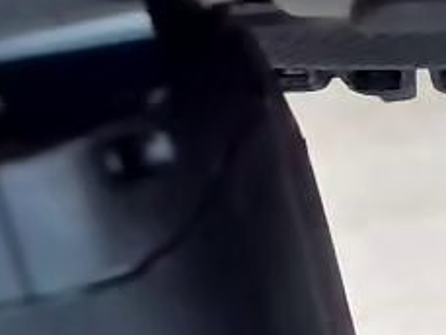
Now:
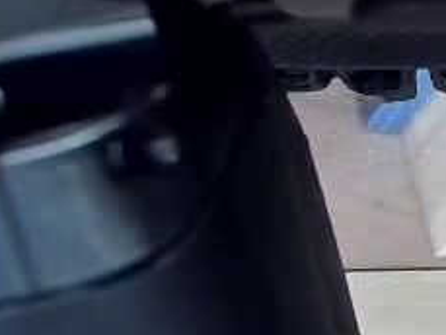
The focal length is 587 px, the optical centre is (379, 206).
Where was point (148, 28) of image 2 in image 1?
on the gripper
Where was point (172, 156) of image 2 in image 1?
on the gripper
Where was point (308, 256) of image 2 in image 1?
on the gripper
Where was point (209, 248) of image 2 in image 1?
on the gripper
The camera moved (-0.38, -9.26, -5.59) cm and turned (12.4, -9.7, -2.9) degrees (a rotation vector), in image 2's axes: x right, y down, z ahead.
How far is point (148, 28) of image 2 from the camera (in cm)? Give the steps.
Match in image 1: it moves with the camera, so can't triangulate
Depth ~ 5.0 cm
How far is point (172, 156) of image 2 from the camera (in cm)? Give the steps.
Match in image 1: it moves with the camera, so can't triangulate
Depth ~ 4.6 cm
